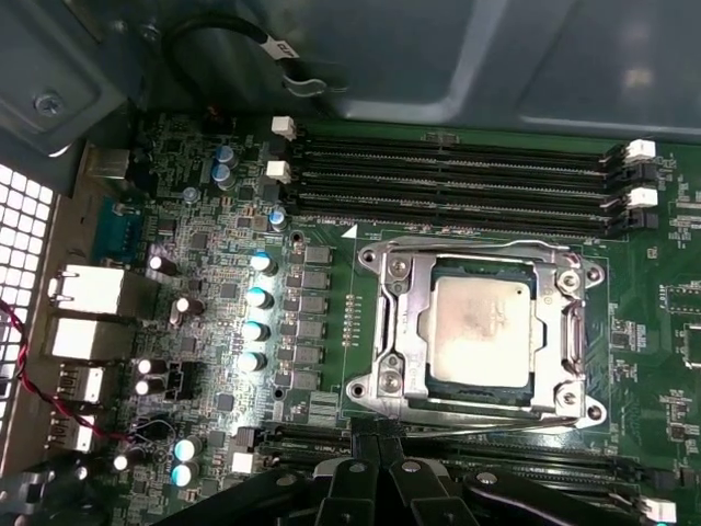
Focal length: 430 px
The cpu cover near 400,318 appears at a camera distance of 0.175 m.
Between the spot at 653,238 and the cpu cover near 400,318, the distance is 0.115 m.
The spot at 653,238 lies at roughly 0.183 m from the camera.
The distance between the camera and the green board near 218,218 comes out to 0.192 m.
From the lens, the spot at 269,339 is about 0.181 m away.
